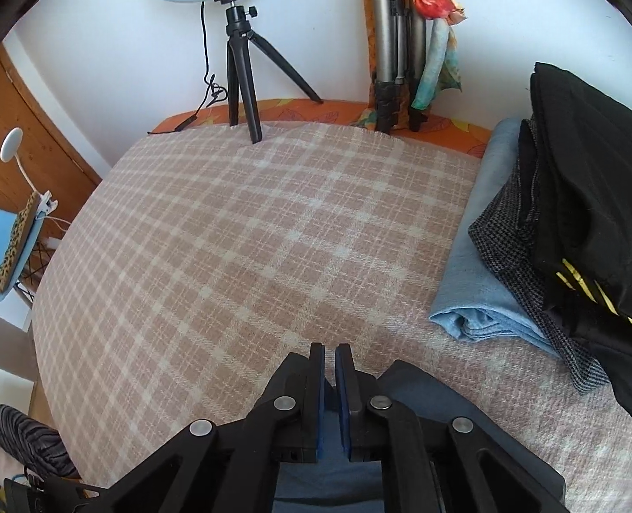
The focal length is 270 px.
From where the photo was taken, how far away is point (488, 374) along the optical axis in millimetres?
140

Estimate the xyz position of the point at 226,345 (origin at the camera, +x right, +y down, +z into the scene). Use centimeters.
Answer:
(-7.1, 6.9, 19.5)

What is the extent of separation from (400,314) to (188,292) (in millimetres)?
187

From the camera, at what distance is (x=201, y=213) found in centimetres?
28.3

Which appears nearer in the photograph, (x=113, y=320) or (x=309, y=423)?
(x=309, y=423)

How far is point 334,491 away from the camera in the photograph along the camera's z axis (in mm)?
102

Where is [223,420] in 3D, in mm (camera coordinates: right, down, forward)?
(-70, 120, 164)

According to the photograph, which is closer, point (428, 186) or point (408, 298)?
point (408, 298)

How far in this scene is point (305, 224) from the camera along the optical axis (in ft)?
0.785

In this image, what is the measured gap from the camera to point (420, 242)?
0.204 meters

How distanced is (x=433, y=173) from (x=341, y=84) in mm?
209

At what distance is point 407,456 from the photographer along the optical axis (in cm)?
4.9

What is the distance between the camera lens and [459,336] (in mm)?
157

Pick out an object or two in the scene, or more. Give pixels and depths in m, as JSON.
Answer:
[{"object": "small tripod", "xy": [243, 74], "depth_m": 0.279}, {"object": "pants", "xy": [428, 396], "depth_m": 0.128}]

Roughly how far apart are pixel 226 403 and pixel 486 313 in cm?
19.4

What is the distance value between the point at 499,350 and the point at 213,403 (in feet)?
0.702

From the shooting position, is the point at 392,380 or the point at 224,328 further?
the point at 224,328

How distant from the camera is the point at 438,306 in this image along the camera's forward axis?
157mm
